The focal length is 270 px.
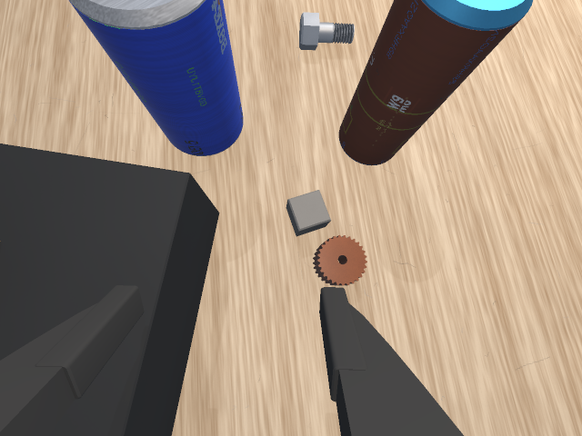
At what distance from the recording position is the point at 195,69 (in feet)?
0.457

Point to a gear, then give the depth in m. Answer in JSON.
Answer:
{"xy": [347, 257], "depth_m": 0.188}

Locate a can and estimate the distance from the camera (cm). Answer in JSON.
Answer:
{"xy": [174, 65], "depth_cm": 13.2}

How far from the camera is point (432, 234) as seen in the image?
0.727ft

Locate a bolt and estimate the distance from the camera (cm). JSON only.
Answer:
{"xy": [322, 32], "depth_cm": 24.2}

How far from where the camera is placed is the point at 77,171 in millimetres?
133

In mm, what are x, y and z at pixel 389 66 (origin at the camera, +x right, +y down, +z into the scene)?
(51, -79, 141)

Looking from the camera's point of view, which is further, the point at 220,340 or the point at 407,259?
the point at 407,259

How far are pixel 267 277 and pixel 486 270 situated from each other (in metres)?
0.174

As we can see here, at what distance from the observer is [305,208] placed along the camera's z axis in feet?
0.636

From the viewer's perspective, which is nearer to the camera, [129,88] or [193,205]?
[193,205]

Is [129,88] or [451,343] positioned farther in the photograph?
[129,88]

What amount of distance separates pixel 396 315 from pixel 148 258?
0.571 ft

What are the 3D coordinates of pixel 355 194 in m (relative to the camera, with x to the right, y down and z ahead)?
(0.053, -0.019, 0.225)

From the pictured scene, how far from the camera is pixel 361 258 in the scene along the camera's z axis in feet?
0.619

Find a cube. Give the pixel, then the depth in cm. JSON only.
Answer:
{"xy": [307, 213], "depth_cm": 19.3}

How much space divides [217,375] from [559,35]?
457 mm

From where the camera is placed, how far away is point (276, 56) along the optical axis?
254 mm

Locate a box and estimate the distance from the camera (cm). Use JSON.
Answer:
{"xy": [97, 248], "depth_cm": 12.5}

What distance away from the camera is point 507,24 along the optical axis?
0.107m

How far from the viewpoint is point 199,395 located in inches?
7.21

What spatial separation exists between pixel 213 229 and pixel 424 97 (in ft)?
0.522
